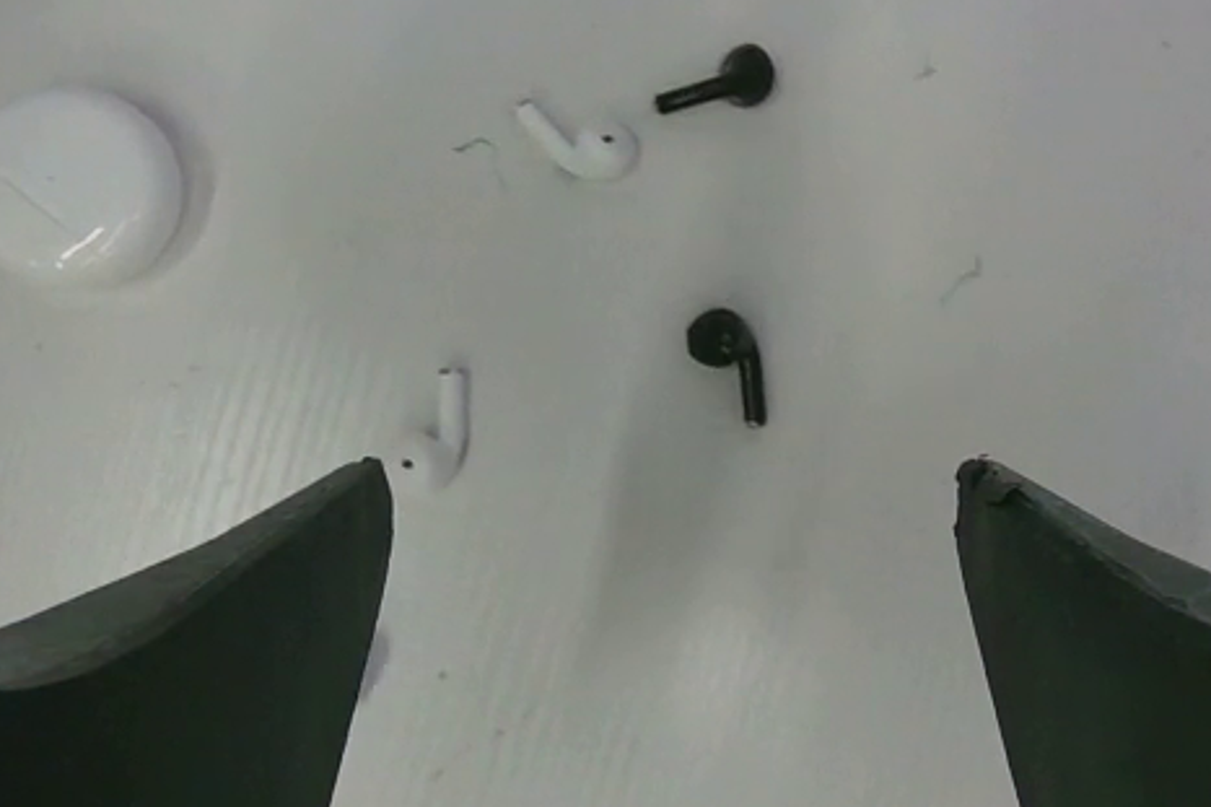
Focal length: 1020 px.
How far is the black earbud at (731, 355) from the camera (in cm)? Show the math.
True span ≈ 2.6 cm
Edges: (699, 317), (764, 394)
Span in pixels = √((764 - 699)² + (394 - 317)²) = 101 px
Distance = focal length × true span / span in pixels = 1020 × 2.6 / 101 = 26.3 cm
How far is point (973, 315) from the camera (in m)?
0.274
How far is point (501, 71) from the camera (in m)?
0.267
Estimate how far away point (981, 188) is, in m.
0.277
